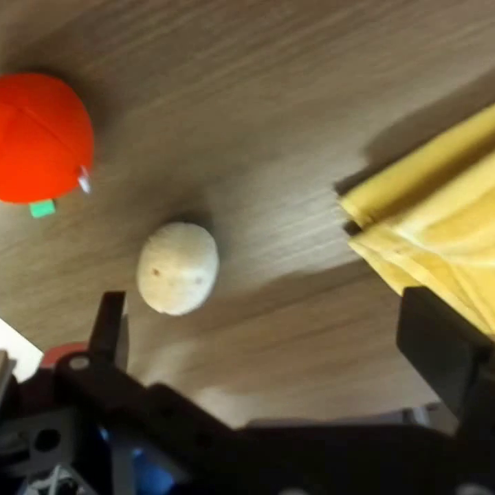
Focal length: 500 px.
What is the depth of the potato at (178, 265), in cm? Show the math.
True span ≈ 5.0 cm
Endpoints: (167, 314), (188, 222)
Span in pixels = √((188 - 167)² + (314 - 222)²) = 94 px
Distance = focal length · true span / span in pixels = 500 · 5.0 / 94 = 26.6 cm
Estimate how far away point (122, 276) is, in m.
0.289
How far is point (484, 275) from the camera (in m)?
0.259
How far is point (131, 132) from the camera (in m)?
0.224
